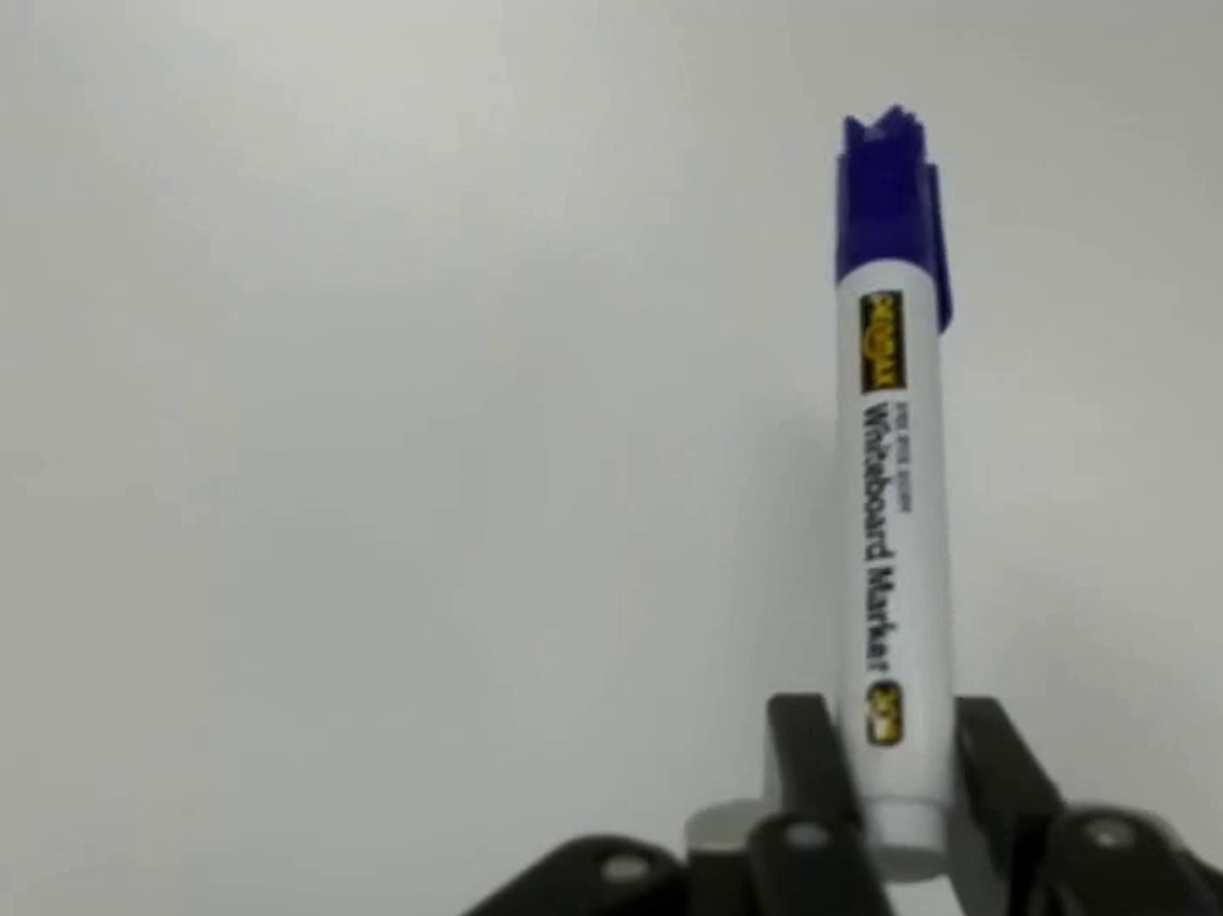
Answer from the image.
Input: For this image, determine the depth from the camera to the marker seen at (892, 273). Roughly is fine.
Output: 19 centimeters
